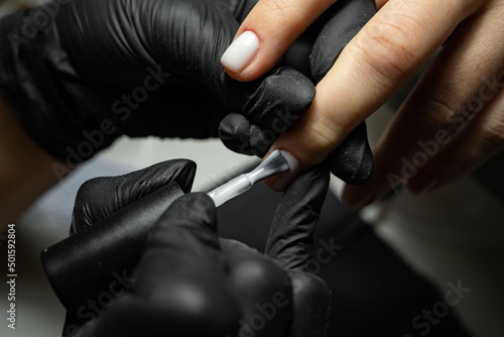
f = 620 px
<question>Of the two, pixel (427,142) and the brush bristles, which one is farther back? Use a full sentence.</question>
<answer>Measured from the camera, the farther of pixel (427,142) and the brush bristles is pixel (427,142).</answer>
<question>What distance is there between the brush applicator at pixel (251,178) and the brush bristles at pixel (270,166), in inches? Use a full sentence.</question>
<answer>From the brush applicator at pixel (251,178) to the brush bristles at pixel (270,166) it is 0.3 inches.</answer>
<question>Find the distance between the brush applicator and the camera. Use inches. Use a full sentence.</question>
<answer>The brush applicator has a depth from the camera of 6.8 inches.</answer>
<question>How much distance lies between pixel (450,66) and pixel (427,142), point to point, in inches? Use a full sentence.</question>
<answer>The straight-line distance between pixel (450,66) and pixel (427,142) is 1.2 inches.</answer>
